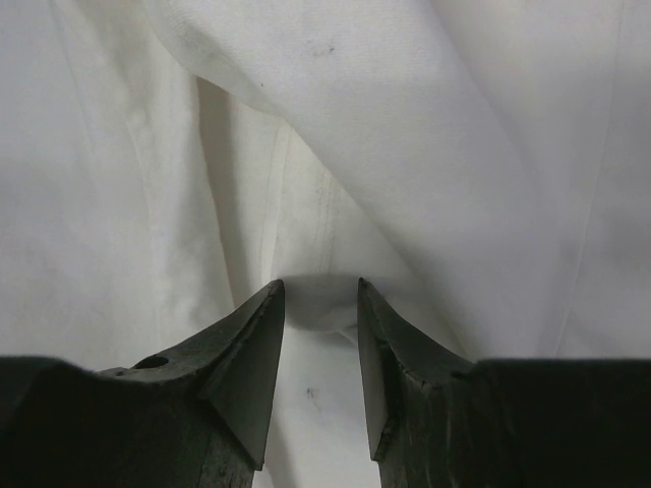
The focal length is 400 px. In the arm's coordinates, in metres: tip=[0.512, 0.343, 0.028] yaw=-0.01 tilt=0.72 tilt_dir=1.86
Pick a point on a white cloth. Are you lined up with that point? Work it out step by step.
White cloth: at (480, 129)
Going straight down, the gripper lands at: (319, 291)
Gap right in the image ≈ 0.051 m
Gap up in the image ≈ 0.056 m
Image right, in the arm's axes = (cos(yaw), sin(yaw)) = (cos(-0.01), sin(-0.01)) = (1.000, -0.010)
Image up, in the arm's axes = (-sin(yaw), cos(yaw)) = (0.010, 1.000)
Move = gap right × image right + gap up × image up = 0.051 × (1.000, -0.010) + 0.056 × (0.010, 1.000) = (0.052, 0.055) m
Goal = tip + move = (0.512, 0.343) + (0.052, 0.055) = (0.564, 0.398) m
Distance to move = √(0.052² + 0.055²) = 0.076 m
Lined up (within 0.02 m)? 0.076 ≥ 0.02, so no
